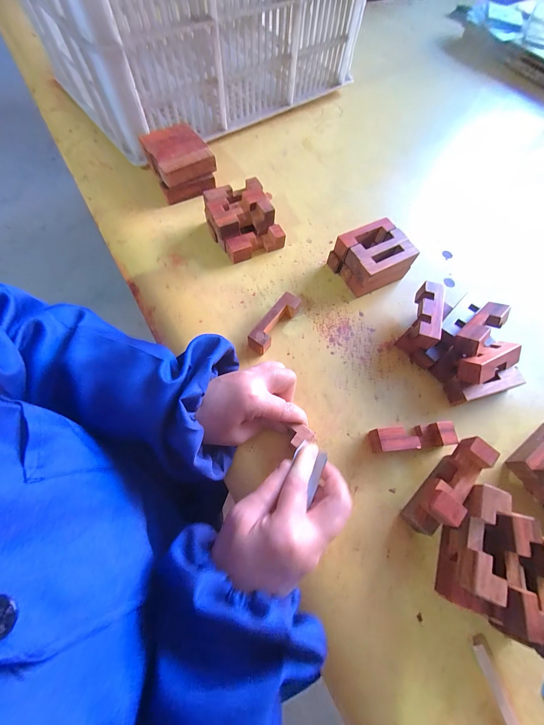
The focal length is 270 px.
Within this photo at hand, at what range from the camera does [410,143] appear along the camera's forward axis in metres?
0.462

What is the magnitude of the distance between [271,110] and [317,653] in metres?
0.693

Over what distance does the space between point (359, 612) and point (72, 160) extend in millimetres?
688

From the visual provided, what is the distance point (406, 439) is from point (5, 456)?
301mm

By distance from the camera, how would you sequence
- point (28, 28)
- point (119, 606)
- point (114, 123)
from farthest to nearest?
1. point (28, 28)
2. point (114, 123)
3. point (119, 606)

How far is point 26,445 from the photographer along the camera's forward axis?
17.0 cm

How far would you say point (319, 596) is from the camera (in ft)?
0.725

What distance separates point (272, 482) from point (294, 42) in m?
0.644

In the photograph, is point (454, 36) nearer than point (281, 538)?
No

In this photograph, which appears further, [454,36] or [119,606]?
[454,36]

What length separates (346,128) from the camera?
1.543 ft

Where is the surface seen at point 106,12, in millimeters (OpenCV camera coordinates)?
(-174, -367, 282)

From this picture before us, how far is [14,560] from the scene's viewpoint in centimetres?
14.8

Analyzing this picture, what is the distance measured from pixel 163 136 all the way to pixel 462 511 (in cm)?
56.3

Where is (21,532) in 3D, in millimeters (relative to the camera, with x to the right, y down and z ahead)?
(-144, 97, 154)

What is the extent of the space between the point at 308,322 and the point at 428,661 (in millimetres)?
314

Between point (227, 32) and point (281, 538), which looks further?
point (227, 32)

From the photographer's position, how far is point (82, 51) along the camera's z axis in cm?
31.8

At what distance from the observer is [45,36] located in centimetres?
40.1

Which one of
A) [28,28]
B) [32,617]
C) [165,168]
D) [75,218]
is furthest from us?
[75,218]

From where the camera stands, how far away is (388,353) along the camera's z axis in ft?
1.031

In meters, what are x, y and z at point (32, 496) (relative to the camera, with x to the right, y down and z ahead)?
(-0.146, 0.081, 0.164)

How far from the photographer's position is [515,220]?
577mm
